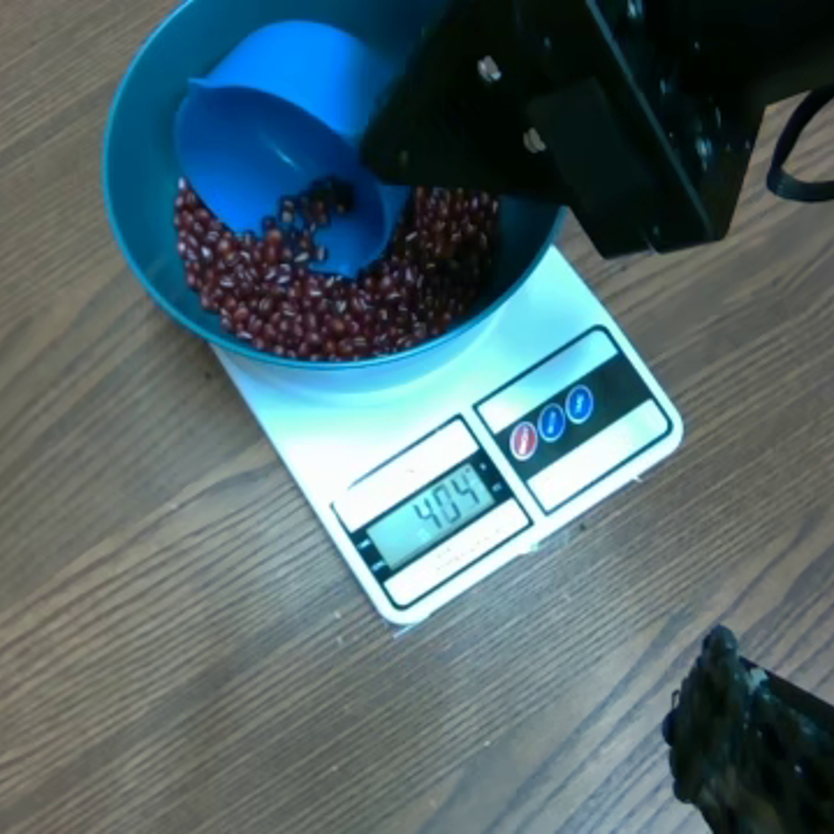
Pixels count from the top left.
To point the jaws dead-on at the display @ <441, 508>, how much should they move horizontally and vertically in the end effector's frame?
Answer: right by 4.5 centimetres / down by 10.0 centimetres
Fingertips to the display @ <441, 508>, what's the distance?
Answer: approximately 22.6 centimetres
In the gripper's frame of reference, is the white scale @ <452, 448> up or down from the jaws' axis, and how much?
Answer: down by 7.9 centimetres
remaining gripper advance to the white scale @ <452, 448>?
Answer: approximately 21.1 centimetres
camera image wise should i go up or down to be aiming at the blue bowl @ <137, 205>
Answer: up
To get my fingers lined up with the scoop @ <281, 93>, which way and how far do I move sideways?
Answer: left by 1.6 centimetres
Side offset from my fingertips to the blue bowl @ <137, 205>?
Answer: left by 7.3 centimetres
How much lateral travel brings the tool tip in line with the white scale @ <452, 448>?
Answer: right by 5.1 centimetres
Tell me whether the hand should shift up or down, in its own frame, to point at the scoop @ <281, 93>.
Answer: up
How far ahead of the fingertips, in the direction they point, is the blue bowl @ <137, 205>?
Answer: approximately 21.6 centimetres
